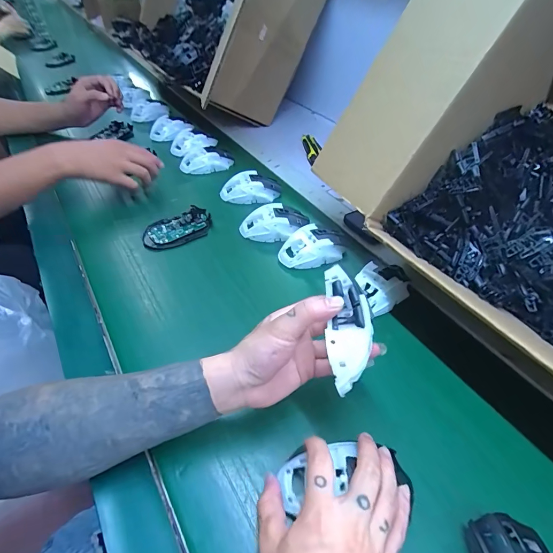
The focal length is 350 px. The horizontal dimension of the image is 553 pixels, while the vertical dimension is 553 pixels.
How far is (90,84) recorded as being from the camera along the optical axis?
71.6 cm

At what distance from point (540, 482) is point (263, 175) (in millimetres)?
589

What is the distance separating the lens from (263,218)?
56.6 cm

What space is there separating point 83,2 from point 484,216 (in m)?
1.86

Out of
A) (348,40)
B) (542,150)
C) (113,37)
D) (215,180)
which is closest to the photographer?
(542,150)

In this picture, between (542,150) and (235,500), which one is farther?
(542,150)

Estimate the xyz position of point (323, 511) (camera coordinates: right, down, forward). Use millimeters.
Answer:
(34, 166, 245)

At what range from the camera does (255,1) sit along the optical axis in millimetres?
604

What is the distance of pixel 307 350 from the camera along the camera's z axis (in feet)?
1.12

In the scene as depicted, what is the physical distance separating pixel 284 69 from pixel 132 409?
966 millimetres

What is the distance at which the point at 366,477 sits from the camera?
263mm

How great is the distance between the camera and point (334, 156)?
1.718 feet

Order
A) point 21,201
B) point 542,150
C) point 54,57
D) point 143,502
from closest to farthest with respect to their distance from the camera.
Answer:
point 143,502 → point 542,150 → point 21,201 → point 54,57

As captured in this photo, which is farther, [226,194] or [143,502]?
[226,194]

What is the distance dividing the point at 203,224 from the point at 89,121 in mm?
416

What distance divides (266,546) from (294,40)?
100.0cm

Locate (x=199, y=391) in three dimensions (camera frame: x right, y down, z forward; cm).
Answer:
(-6.6, 9.9, 29.6)

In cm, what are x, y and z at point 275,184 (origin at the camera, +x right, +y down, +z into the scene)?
(-0.3, -17.7, 66.7)

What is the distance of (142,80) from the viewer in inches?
44.60

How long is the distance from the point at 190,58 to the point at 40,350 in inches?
30.13

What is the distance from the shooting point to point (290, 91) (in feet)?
2.98

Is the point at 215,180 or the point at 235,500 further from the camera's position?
the point at 215,180

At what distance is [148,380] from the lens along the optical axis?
305 mm
